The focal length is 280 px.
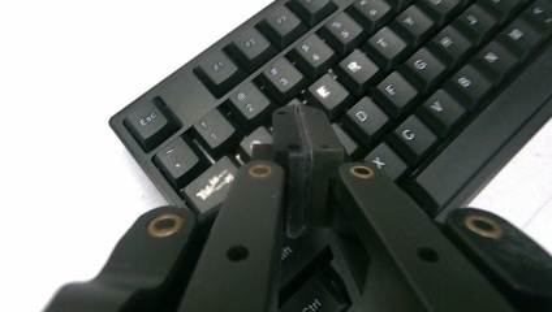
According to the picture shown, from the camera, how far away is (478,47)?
133mm

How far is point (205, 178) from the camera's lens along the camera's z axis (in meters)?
0.111

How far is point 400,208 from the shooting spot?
0.205 feet

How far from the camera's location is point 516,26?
13.2 cm

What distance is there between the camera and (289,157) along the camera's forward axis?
0.265 ft

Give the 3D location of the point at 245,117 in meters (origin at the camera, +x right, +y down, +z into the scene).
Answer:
(-0.012, -0.016, 0.118)

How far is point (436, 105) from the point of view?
0.396ft

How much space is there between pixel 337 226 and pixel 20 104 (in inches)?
6.58

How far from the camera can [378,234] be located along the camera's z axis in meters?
0.056

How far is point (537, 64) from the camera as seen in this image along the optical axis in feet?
0.420

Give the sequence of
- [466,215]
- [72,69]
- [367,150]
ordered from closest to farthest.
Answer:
[466,215]
[367,150]
[72,69]

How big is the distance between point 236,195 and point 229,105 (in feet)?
0.207

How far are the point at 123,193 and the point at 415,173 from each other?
0.130 meters

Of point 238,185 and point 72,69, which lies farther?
point 72,69

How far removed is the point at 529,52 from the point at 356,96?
85 millimetres

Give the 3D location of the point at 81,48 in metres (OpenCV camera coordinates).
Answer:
(-0.105, -0.058, 0.152)

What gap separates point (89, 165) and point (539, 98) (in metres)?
0.209

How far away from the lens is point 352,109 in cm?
11.9

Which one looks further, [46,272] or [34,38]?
[34,38]

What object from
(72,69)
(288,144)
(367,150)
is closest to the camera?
(288,144)

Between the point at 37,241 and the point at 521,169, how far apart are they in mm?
225

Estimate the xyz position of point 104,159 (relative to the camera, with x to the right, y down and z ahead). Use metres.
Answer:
(-0.082, 0.002, 0.135)

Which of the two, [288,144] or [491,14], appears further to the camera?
[491,14]
